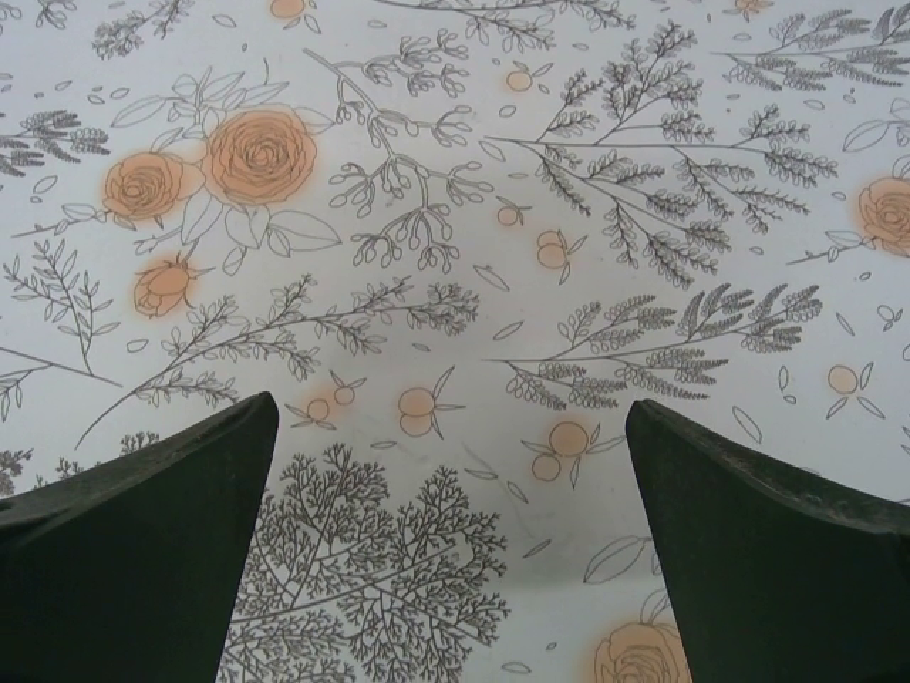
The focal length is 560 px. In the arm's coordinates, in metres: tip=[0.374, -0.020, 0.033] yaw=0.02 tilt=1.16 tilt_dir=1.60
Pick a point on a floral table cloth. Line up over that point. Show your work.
Floral table cloth: pixel (459, 226)
Where the gripper would land: (453, 424)
Error right in the image ≈ 0.001 m
Error up in the image ≈ 0.066 m
Image right, in the arm's axes = (cos(yaw), sin(yaw)) = (cos(0.02), sin(0.02)) = (1.000, 0.020)
Image up, in the arm's axes = (-sin(yaw), cos(yaw)) = (-0.020, 1.000)
Move = error right × image right + error up × image up = 0.001 × (1.000, 0.020) + 0.066 × (-0.020, 1.000) = (0.000, 0.066) m
Goal = tip + move = (0.374, -0.020) + (0.000, 0.066) = (0.374, 0.046) m
Distance to move = √(0.000² + 0.066²) = 0.066 m
Lined up before the move (within 0.02 m)? 0.066 ≥ 0.02, so no
